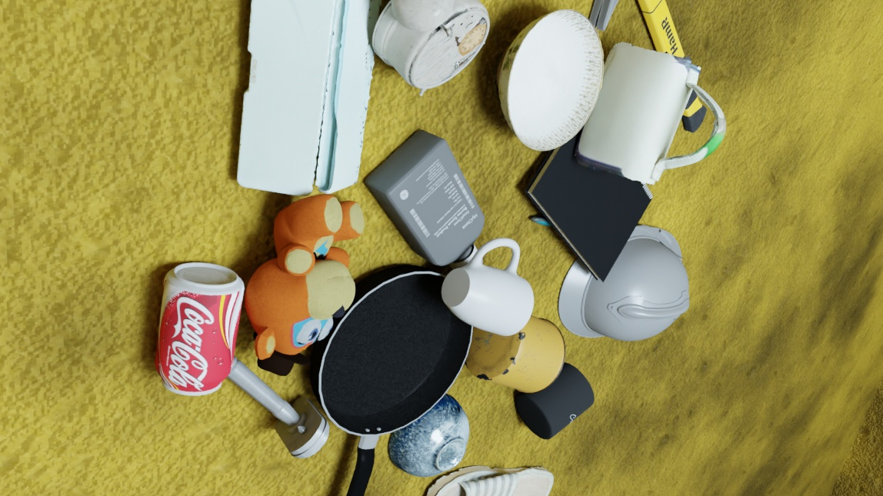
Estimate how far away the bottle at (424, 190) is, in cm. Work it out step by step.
Endpoints: (392, 151), (469, 256)
True size: about 14.0 cm
Apparent size = sqrt((469 - 392)^2 + (256 - 151)^2) = 130 px
Focal length: about 710 px
Distance = focal length * true size / apparent size = 710 * 14.0 / 130 = 76.5 cm
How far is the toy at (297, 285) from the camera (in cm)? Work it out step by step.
Endpoints: (336, 197), (264, 370)
True size: about 17.4 cm
Apparent size = sqrt((336 - 264)^2 + (370 - 197)^2) = 187 px
Distance = focal length * true size / apparent size = 710 * 17.4 / 187 = 66.1 cm
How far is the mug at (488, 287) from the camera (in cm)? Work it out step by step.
Endpoints: (499, 238), (499, 335)
True size: about 10.8 cm
Apparent size = 335 - 238 = 97 px
Distance = focal length * true size / apparent size = 710 * 10.8 / 97 = 79.1 cm
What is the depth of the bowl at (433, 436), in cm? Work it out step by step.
Endpoints: (393, 464), (465, 412)
True size: about 11.4 cm
Apparent size = sqrt((465 - 393)^2 + (464 - 412)^2) = 89 px
Distance = focal length * true size / apparent size = 710 * 11.4 / 89 = 90.9 cm
